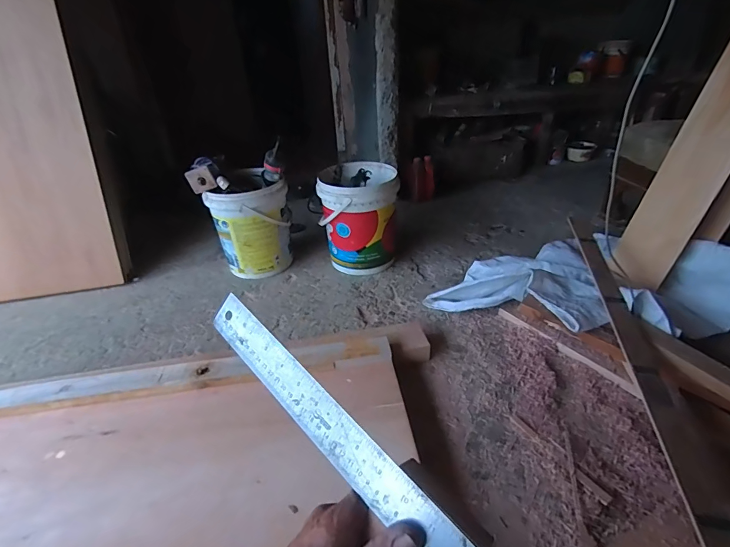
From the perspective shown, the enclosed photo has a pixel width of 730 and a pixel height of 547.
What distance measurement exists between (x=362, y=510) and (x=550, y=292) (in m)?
1.05

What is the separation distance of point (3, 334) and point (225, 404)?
3.360 feet

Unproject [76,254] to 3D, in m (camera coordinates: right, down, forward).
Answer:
(-1.141, -0.076, 1.613)

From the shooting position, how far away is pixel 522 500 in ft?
2.76

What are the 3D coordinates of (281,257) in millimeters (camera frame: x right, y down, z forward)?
(-336, -63, 1648)

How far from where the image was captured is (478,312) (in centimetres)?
135.7

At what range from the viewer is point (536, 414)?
3.307ft

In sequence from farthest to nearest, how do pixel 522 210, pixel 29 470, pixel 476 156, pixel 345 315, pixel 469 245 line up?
1. pixel 476 156
2. pixel 522 210
3. pixel 469 245
4. pixel 345 315
5. pixel 29 470

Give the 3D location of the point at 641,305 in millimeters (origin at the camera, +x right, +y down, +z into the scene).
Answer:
(742, 86, 1094)

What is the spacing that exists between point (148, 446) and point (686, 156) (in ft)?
5.62

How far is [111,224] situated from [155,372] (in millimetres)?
836

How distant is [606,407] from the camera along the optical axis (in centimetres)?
101.2

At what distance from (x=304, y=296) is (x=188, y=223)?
886mm

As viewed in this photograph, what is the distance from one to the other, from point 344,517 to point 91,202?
1.72 m

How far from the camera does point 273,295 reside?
156.5cm

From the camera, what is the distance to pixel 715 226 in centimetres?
121.7

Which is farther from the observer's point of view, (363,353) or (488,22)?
(488,22)

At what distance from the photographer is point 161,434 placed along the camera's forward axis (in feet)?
3.10

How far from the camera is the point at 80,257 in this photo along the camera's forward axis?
160.7 centimetres

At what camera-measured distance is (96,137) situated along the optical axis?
64.03 inches

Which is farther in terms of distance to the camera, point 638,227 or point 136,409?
point 638,227

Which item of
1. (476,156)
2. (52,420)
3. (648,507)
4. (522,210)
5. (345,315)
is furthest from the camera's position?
(476,156)

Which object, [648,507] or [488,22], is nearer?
[648,507]
